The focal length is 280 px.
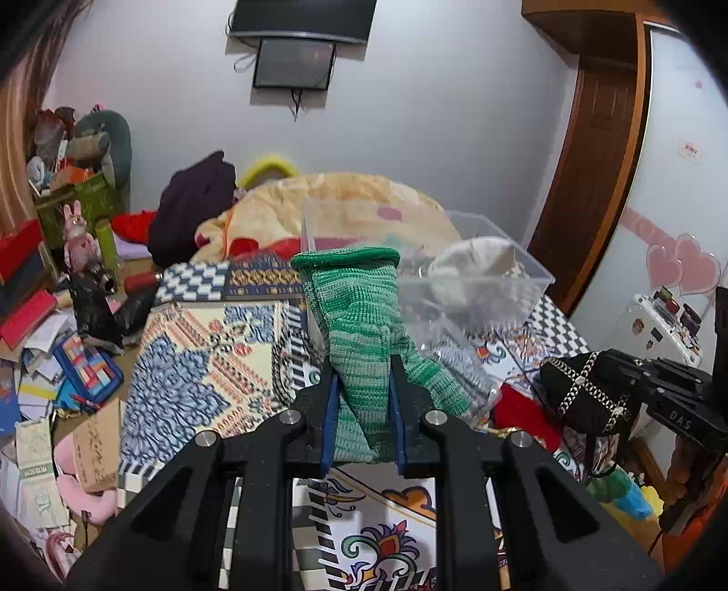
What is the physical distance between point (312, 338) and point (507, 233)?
2.39 m

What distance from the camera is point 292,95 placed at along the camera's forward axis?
1186 mm

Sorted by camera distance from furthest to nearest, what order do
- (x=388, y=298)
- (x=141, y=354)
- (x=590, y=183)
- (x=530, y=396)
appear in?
(x=590, y=183), (x=530, y=396), (x=141, y=354), (x=388, y=298)

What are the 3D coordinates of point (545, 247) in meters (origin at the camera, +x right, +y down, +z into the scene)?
(1.545, -0.391, 2.004)

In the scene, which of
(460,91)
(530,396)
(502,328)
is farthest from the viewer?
(460,91)

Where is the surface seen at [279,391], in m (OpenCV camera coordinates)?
(-0.065, 0.075, 0.197)

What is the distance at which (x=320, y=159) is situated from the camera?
1.46 meters

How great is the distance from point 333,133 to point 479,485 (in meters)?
1.65

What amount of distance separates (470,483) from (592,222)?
2.27 meters

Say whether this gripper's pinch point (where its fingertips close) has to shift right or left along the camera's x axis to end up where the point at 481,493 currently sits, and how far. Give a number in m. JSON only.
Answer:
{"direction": "right", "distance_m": 0.025}

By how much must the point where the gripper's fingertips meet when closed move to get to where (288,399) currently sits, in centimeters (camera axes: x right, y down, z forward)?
(-5.6, 4.4, 6.2)

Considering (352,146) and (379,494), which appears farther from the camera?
(352,146)

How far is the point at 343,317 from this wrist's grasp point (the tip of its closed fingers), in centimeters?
3.1

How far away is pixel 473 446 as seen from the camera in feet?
0.20

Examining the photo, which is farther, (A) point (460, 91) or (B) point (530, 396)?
(A) point (460, 91)

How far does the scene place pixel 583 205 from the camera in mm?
1562

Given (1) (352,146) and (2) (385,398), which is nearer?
(2) (385,398)

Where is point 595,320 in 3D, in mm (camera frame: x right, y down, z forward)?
(1204, 140, 1082)

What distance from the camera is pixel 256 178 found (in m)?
1.40

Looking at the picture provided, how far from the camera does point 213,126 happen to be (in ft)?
3.79

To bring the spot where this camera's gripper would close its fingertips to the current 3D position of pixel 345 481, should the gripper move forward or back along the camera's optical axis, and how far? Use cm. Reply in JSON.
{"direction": "forward", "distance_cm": 1.9}

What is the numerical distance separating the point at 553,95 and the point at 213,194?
2.48m

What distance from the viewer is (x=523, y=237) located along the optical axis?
224.0cm

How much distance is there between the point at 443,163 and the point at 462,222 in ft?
5.06

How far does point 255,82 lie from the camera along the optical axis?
1033 mm

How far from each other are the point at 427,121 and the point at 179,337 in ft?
5.72

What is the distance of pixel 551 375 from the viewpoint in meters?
0.20
